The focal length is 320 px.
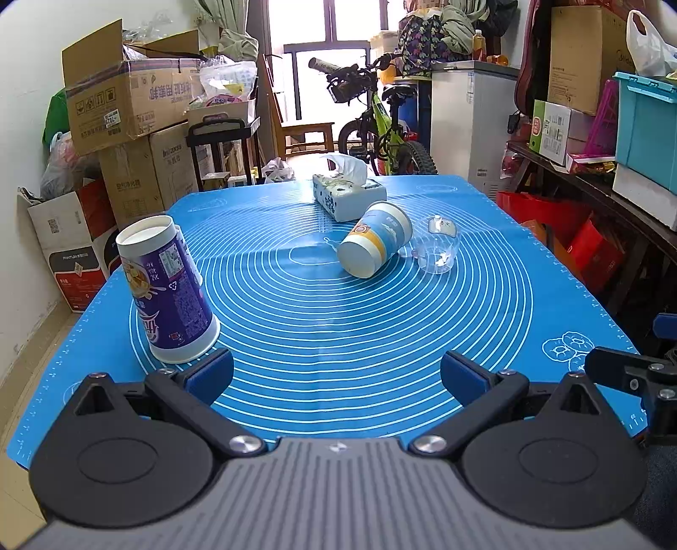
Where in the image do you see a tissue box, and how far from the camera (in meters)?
(349, 190), 0.474 meters

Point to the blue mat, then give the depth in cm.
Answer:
(339, 321), 30.7 cm

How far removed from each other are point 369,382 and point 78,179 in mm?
1111

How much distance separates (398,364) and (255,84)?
0.970 meters

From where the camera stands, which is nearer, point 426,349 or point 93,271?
point 426,349

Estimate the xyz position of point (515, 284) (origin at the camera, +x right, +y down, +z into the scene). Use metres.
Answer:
(0.213, 0.011, 0.341)

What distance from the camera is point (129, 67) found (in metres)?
0.535

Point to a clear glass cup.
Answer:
[438, 245]

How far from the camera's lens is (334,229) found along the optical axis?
1.560 ft

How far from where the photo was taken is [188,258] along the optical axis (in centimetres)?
25.5

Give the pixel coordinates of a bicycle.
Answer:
(381, 122)

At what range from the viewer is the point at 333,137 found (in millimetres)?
1871

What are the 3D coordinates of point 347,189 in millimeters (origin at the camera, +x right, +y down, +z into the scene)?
(12, -132, 476)

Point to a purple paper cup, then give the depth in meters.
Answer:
[167,292], 0.233 meters

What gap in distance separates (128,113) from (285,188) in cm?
49.1

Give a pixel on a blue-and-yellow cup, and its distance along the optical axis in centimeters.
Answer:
[375, 245], 34.1 centimeters

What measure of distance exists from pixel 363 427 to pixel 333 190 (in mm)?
365

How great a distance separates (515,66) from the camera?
4.631 ft

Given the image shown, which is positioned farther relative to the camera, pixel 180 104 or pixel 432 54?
pixel 432 54

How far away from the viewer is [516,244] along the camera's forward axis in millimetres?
422

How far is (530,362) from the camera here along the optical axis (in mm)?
243

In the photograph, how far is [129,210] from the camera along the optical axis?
2.731 ft

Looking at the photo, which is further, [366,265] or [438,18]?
[438,18]
